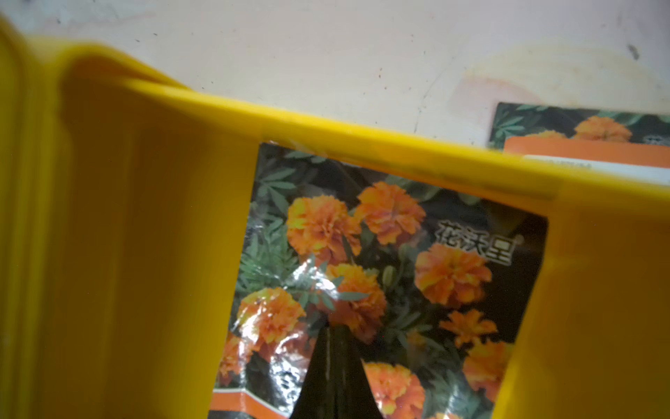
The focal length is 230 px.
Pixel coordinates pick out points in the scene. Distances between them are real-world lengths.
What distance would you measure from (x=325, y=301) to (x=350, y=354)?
0.035m

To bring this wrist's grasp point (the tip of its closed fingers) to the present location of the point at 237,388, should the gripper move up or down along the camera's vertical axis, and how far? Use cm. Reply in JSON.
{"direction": "down", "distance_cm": 3.3}

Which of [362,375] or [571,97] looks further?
[571,97]

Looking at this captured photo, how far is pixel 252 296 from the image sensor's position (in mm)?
115

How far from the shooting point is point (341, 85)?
0.177m

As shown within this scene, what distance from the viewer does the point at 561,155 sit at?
0.452 ft

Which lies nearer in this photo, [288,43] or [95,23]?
[288,43]

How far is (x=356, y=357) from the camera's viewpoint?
7.5 cm

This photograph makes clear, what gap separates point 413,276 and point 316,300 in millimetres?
45

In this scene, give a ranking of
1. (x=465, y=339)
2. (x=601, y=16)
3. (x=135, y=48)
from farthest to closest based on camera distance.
(x=135, y=48) > (x=601, y=16) > (x=465, y=339)

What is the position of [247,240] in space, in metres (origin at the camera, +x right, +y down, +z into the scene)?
(-0.041, 0.016, 0.115)

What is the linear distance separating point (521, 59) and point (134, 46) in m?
0.329

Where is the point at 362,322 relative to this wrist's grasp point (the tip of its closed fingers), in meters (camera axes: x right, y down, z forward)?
(0.013, -0.001, 0.011)

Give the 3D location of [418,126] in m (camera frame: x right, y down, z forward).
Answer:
(0.060, -0.051, 0.163)

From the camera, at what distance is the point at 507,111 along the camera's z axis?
148 mm

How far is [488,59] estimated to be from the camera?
0.151 metres

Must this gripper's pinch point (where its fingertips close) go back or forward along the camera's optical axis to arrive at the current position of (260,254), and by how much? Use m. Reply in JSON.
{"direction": "forward", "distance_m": 0.019}

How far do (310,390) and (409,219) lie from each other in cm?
6.9

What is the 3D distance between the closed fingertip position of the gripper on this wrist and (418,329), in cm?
3.8

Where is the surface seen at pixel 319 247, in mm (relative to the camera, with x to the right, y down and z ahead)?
(-6, 18, 110)

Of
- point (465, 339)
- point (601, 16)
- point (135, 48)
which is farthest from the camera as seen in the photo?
point (135, 48)

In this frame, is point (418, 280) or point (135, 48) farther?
point (135, 48)

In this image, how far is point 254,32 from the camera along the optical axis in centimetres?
19.4

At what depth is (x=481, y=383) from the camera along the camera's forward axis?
0.325 ft

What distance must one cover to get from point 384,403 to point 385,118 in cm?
15.5

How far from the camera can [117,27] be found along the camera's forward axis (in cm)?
23.5

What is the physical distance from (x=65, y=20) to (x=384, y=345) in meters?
0.425
